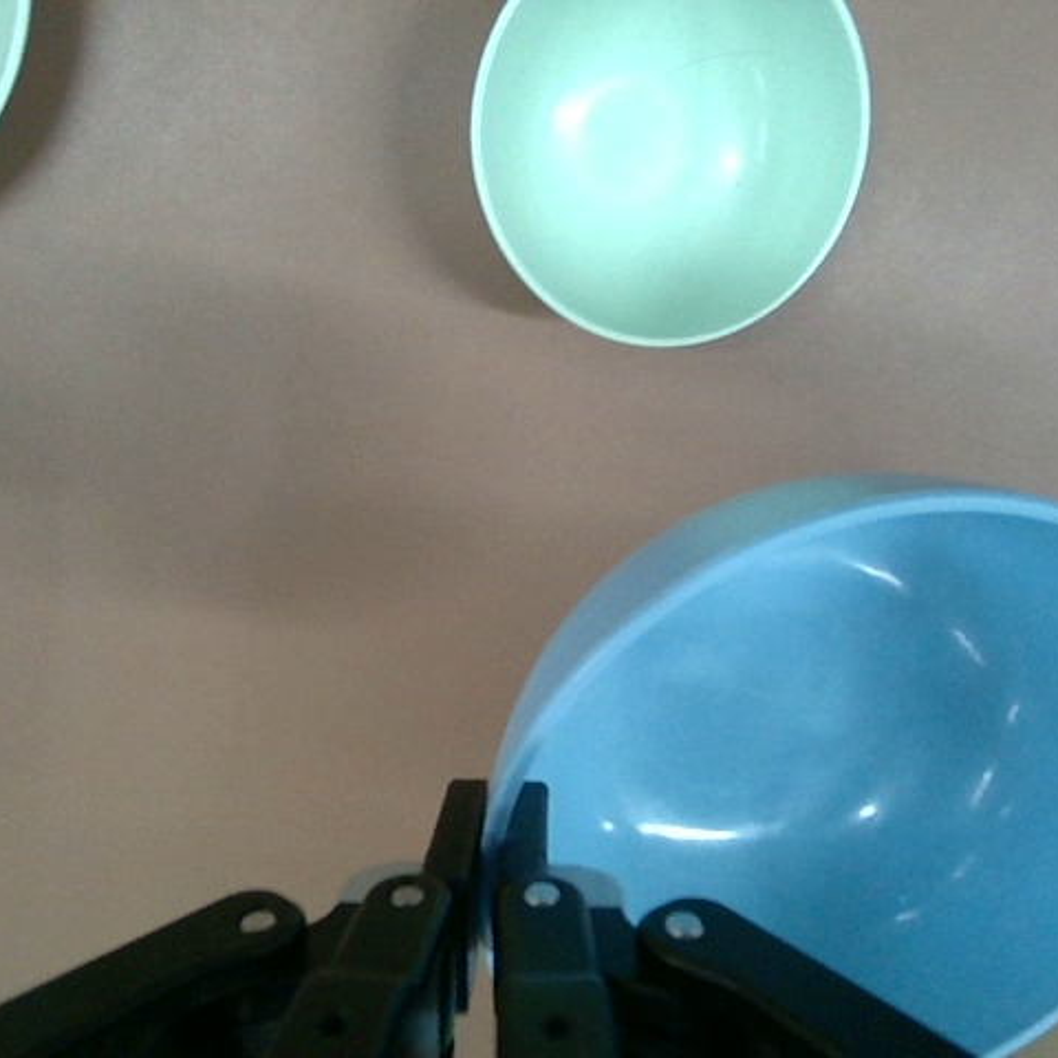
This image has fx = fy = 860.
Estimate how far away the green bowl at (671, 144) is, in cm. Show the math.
True size ≈ 13.3 cm
Edges: (474, 173), (860, 173)
Size in pixels = 860 - 474 = 386 px
Distance from the camera = focal length · true size / size in pixels = 860 · 13.3 / 386 = 29.6 cm
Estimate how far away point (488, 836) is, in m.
0.14
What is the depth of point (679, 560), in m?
0.13
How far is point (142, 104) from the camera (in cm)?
30.3
